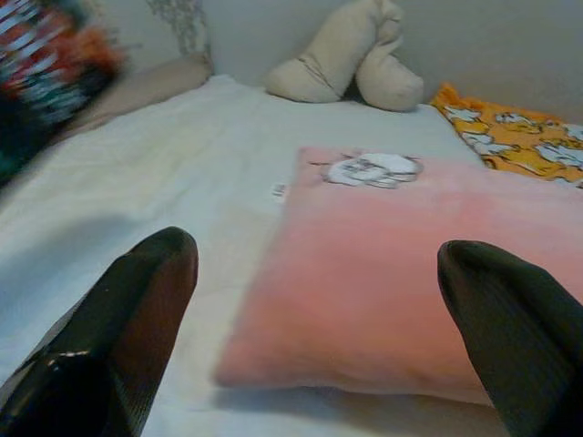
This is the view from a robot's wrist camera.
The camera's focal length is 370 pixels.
Operator: For my depth test, please say which of the point at (532, 321) and the point at (284, 329) is the farther object.
Robot: The point at (284, 329).
Operator: For my depth test, please say which of the point at (201, 180) and the point at (80, 260) is the farther object.
Robot: The point at (201, 180).
Operator: The point at (201, 180) from the point at (45, 250), distance in centimetres?
Robot: Approximately 25.8cm.
Operator: What is the distance between the camera and the point at (300, 160) in centimetres?
Robot: Approximately 42.0cm.
